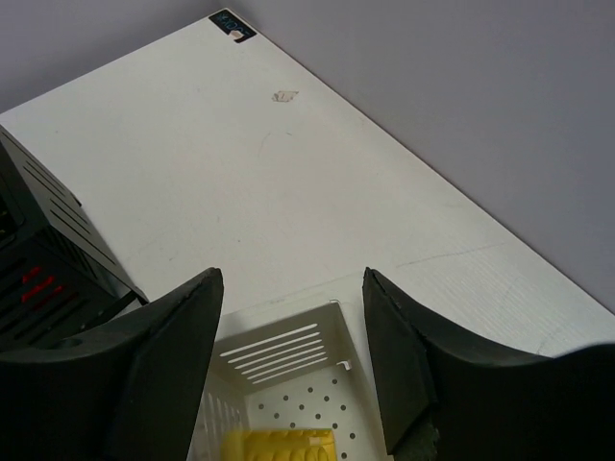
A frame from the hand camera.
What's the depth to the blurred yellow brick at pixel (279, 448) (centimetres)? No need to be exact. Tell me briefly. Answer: Close to 24 cm.
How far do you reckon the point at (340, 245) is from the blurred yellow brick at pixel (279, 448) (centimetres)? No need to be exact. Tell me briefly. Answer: About 17 cm, straight-line.
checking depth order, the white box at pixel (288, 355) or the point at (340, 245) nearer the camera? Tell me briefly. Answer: The white box at pixel (288, 355) is nearer.
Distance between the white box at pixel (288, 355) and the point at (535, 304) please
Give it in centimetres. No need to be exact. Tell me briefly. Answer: Looks like 20 cm.
